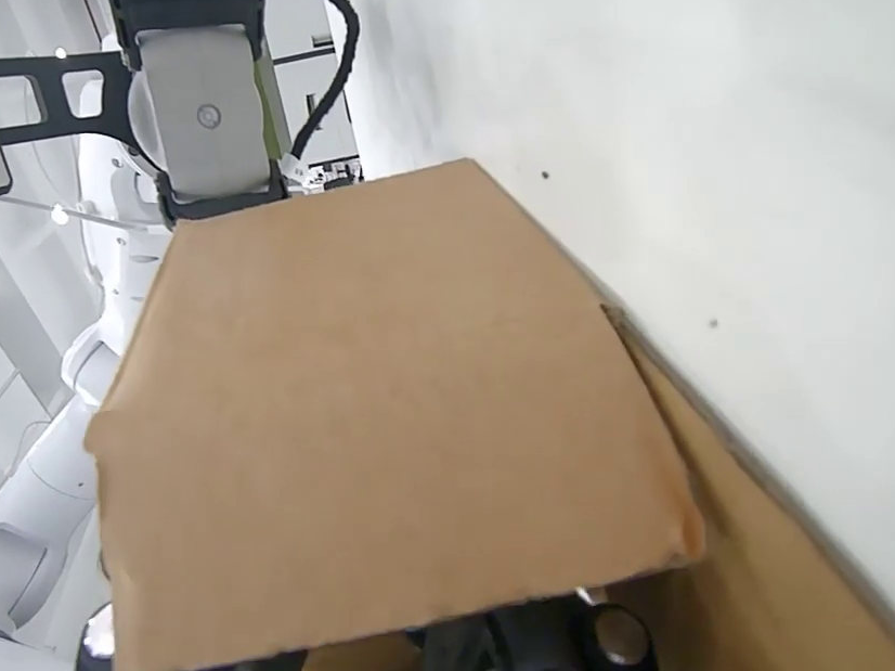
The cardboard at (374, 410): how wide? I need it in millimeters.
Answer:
Looks like 68 mm.
